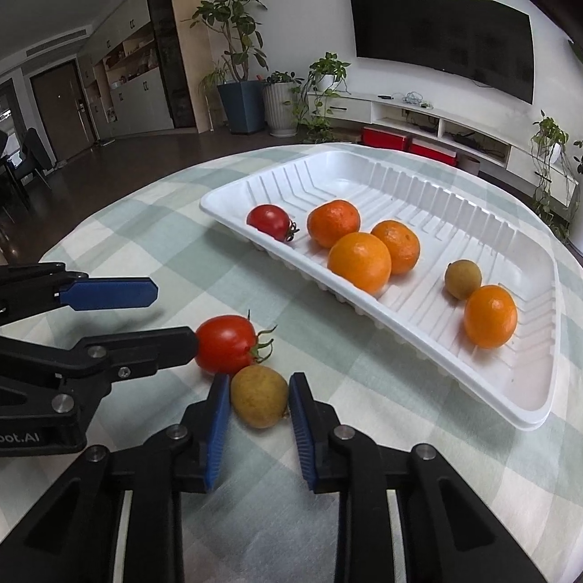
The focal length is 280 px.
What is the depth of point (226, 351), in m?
0.12
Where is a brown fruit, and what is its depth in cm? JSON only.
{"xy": [259, 394], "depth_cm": 11.0}
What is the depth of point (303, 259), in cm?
14.6
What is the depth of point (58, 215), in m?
1.83
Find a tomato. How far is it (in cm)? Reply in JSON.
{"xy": [227, 343], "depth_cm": 12.6}
